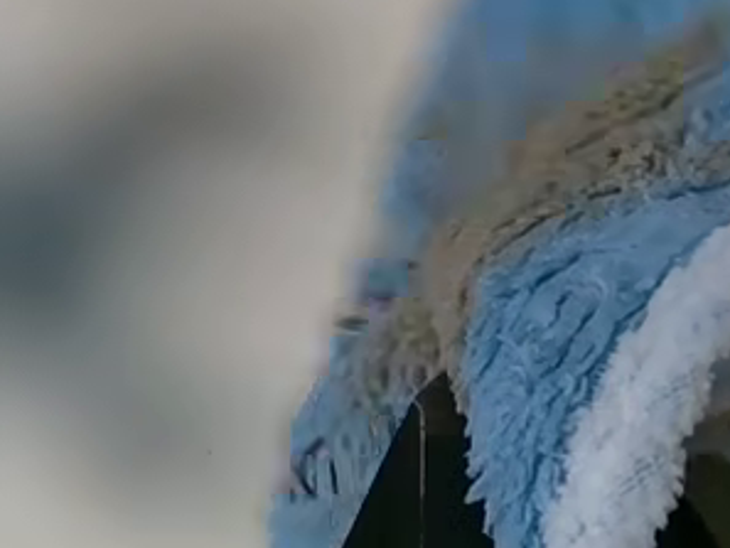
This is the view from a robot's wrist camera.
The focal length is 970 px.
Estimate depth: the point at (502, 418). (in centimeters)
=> about 9.8 cm
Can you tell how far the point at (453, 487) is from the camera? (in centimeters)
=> about 9.7 cm
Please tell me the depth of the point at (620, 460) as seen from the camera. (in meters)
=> about 0.084 m
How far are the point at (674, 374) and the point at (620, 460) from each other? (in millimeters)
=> about 10 mm
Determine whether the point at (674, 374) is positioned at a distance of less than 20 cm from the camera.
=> yes
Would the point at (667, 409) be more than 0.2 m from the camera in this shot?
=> no
